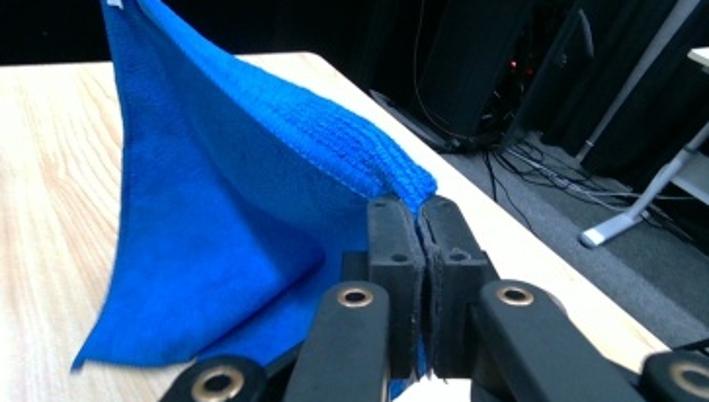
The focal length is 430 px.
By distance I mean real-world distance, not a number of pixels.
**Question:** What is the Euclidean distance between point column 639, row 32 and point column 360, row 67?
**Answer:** roughly 1.19 metres

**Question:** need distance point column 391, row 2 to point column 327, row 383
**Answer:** roughly 1.62 metres

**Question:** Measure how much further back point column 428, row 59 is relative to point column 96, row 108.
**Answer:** roughly 1.22 metres

